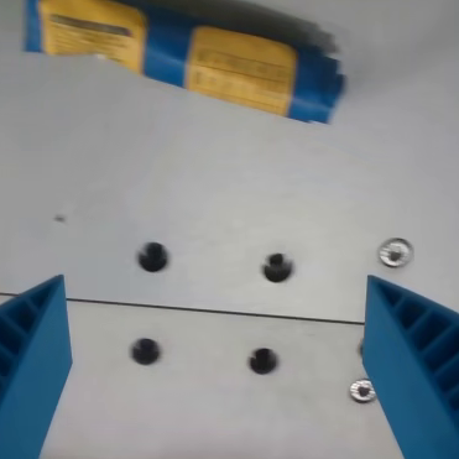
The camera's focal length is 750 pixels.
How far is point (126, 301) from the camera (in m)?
0.434
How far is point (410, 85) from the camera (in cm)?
38.3
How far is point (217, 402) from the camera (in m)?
0.464
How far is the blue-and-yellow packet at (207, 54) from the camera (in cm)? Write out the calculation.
True size ≈ 14.9 cm
Edge pixels: (28, 8), (342, 89)
Size in the image = sqrt((342 - 28)^2 + (89 - 8)^2) = 324 px
Depth = focal length * true size / size in the image = 750 * 14.9 / 324 = 34.5 cm
